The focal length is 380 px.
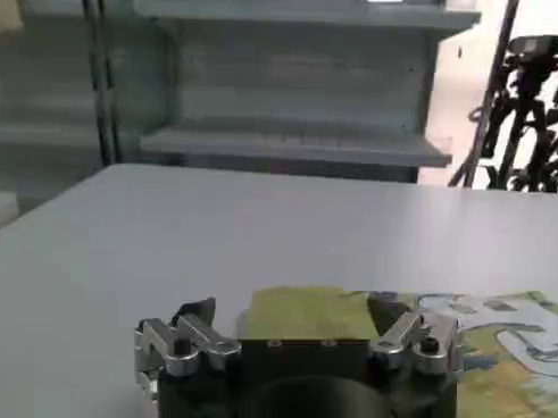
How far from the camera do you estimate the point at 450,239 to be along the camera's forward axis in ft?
1.401

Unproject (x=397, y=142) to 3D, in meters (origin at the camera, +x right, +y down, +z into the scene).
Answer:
(0.365, -0.205, 1.170)

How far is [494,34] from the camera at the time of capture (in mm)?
1344

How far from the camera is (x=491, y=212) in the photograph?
0.507m

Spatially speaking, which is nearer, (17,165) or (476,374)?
(476,374)

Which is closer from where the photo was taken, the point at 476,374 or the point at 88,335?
the point at 476,374

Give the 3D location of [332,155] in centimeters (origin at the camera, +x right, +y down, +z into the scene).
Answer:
(15.1, -15.3, 107.4)

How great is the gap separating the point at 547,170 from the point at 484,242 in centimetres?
96.1

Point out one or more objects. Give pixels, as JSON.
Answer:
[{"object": "folded shirt", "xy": [521, 359]}]

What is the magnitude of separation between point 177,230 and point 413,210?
0.304 metres

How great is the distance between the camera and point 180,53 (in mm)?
1329

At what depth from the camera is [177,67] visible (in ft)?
4.411

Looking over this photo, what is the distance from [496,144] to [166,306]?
4.268 feet

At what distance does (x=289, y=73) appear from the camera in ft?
4.369

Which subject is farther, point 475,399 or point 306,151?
point 306,151

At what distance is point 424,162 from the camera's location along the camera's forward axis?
3.470 ft

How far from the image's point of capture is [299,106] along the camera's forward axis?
136.9cm

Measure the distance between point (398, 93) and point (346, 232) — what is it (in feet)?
3.494
